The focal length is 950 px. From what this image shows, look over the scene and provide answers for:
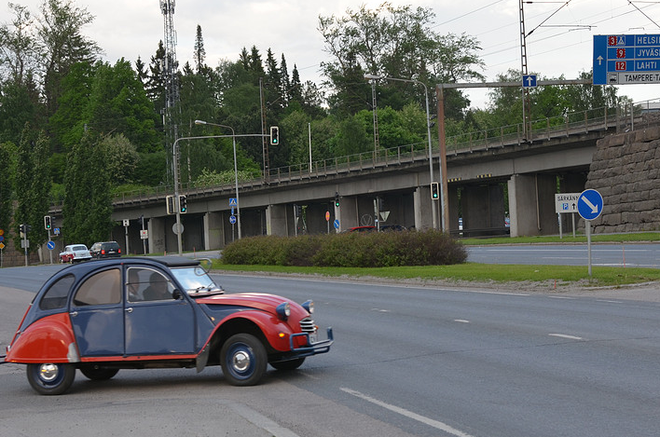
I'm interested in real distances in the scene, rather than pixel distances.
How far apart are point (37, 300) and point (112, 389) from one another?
1.40 meters

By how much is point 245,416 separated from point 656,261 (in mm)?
24221

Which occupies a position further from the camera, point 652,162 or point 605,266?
point 652,162

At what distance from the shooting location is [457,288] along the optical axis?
26.5 metres

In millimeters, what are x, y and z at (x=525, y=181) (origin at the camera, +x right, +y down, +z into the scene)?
(13732, -2616, 66315)

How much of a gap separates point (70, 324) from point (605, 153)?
51.1 m

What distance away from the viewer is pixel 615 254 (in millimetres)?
35569

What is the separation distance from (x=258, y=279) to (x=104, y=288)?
25871 mm

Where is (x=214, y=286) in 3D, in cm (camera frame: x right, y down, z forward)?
(-141, 83, 1156)

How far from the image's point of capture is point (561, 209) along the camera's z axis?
2608 centimetres

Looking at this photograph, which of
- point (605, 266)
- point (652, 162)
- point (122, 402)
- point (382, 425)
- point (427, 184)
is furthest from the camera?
point (427, 184)

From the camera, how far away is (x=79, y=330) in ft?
36.0

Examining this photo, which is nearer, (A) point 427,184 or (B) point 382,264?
(B) point 382,264

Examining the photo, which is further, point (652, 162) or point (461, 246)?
point (652, 162)

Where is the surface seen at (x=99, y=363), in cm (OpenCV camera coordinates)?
(-270, 170, 1107)

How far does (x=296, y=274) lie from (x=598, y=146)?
2818 cm

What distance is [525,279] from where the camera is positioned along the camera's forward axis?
2570 centimetres

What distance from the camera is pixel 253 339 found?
426 inches

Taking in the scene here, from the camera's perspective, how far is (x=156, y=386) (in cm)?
1159

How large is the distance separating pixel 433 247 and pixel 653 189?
2313 cm

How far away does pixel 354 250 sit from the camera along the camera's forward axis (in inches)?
1469

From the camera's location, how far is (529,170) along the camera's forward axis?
65.0 metres

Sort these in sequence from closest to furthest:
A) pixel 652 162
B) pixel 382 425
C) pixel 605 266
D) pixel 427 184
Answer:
pixel 382 425
pixel 605 266
pixel 652 162
pixel 427 184
